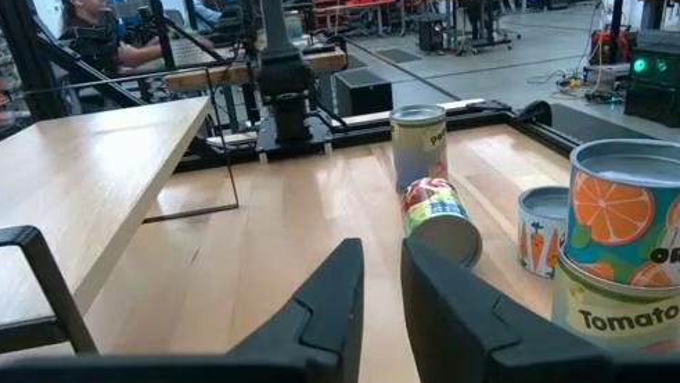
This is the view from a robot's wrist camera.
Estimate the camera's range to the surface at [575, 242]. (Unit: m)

Roughly 0.224 metres.

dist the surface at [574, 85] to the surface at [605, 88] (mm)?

They're about 212 millimetres apart.

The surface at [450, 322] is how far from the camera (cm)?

Around 7.3 centimetres.

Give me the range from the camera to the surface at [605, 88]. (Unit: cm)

About 313.4 centimetres.

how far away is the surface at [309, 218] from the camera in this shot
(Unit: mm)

I'd say 531 millimetres.

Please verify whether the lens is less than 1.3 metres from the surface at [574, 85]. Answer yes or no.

No

